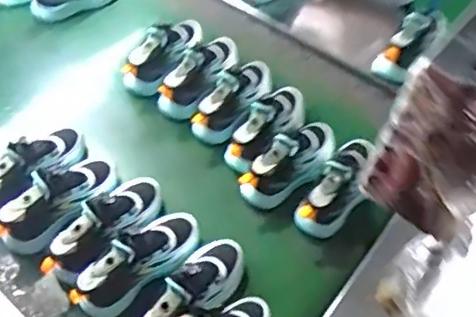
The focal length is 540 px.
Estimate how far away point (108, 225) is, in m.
0.81
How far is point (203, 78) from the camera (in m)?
1.02
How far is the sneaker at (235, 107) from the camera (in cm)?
102.8
